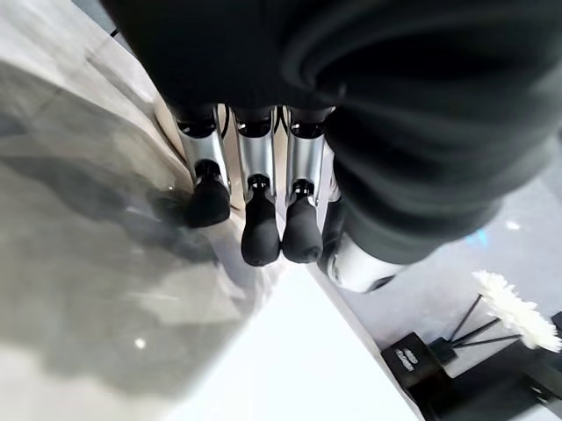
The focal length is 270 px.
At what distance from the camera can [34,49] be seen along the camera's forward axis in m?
0.07

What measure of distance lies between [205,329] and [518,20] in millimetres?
76

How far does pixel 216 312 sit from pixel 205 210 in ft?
0.12

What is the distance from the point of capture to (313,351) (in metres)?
0.14

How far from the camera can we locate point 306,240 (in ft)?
0.39

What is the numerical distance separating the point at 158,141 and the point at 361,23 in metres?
0.11

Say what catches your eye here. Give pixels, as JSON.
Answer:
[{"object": "white flower", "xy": [518, 311]}]

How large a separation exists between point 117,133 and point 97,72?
0.03m

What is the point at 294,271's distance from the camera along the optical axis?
0.547ft

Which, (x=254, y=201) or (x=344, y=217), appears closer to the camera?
(x=344, y=217)

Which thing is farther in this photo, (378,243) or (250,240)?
(250,240)

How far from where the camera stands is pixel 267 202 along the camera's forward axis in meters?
0.13

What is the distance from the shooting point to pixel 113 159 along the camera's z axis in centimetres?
7.1

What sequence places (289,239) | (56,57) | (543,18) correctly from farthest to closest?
(289,239), (56,57), (543,18)

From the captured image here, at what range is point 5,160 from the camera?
4.4 cm

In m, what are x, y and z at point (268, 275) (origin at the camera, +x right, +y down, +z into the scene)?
(-0.009, 0.023, 0.133)

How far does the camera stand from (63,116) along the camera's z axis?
0.07 metres

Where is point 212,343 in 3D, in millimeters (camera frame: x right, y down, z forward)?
(-18, 28, 67)
